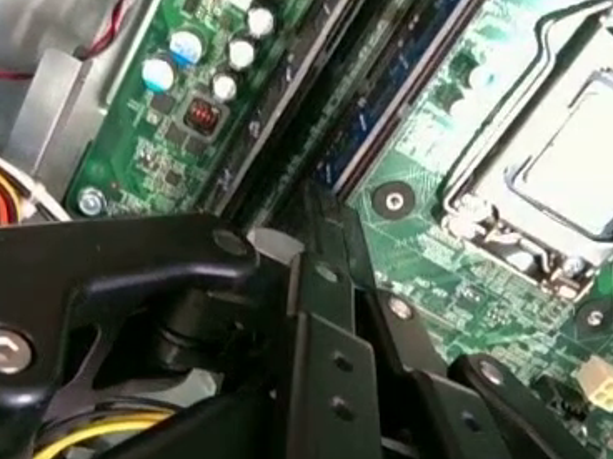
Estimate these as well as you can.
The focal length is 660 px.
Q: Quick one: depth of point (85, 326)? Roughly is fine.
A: Estimated at 9 centimeters.
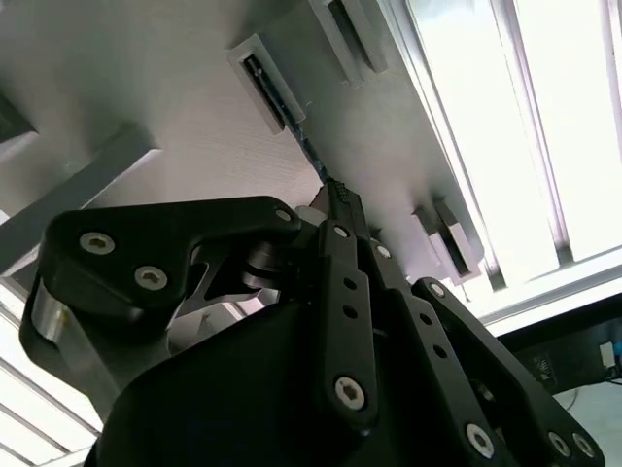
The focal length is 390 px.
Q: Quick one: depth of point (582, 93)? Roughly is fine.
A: Estimated at 17 centimeters.
